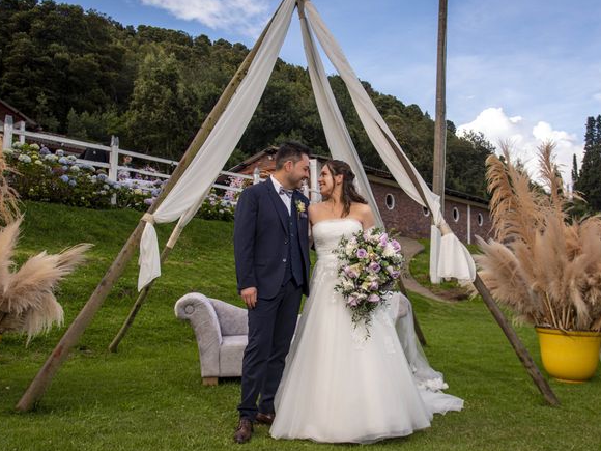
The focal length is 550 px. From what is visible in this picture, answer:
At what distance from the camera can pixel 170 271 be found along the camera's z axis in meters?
11.0

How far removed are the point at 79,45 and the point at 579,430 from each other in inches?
1650

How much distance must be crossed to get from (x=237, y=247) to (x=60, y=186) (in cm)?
887

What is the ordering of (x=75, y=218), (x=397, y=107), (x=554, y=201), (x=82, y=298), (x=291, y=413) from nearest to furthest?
1. (x=291, y=413)
2. (x=554, y=201)
3. (x=82, y=298)
4. (x=75, y=218)
5. (x=397, y=107)

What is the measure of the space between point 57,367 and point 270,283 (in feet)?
5.88

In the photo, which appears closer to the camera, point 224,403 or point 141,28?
point 224,403

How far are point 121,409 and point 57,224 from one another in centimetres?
716

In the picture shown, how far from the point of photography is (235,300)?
34.8 ft

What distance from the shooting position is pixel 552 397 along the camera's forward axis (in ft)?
16.5

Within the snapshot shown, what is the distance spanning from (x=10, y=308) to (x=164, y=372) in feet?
6.51

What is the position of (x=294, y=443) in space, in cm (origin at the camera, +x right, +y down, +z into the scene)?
(-4, 147, 370)

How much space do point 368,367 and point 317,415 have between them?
492 mm

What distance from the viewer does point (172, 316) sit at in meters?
8.95

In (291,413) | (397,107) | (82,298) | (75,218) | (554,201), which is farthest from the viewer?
(397,107)

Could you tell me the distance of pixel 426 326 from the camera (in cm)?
1154

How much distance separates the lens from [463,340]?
31.6ft

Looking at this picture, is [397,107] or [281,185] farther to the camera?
[397,107]

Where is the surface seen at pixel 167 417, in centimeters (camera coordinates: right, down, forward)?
(-105, 151, 432)

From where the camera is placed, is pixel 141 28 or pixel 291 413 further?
pixel 141 28

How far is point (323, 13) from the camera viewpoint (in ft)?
19.4

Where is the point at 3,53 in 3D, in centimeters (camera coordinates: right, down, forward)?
(-1957, -1134, 3621)

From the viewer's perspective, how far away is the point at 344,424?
3.75 m

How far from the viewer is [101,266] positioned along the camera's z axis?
9645 mm
